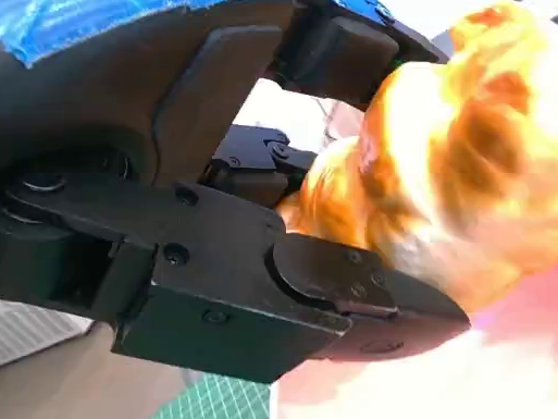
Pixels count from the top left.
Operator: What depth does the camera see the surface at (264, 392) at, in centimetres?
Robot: 32.9 cm
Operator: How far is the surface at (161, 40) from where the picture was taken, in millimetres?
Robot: 58 mm
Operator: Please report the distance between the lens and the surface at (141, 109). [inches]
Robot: 2.5 in
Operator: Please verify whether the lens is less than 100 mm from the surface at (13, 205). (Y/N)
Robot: Y
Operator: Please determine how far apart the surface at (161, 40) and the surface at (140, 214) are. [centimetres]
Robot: 2.5 cm
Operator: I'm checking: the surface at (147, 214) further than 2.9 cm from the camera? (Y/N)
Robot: Y
